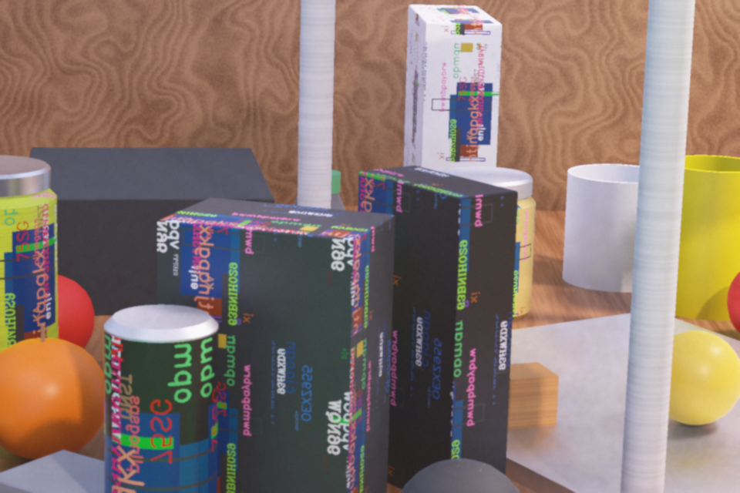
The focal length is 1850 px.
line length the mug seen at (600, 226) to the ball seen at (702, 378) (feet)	1.3
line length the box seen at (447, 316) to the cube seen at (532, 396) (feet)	0.5
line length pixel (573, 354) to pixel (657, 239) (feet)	1.2
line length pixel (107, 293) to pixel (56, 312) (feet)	0.7
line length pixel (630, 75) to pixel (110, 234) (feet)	2.1
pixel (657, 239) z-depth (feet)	3.0
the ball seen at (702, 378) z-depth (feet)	3.6
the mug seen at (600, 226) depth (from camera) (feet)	4.9
